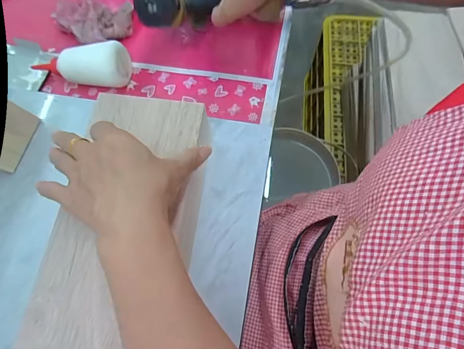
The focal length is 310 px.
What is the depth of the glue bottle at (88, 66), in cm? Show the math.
Endpoints: (31, 66), (132, 66)
Actual size ≈ 15.4 cm
Size in the image = 132 − 31 = 101 px
Depth = focal length × actual size ÷ size in the image = 310 × 15.4 ÷ 101 = 47.3 cm
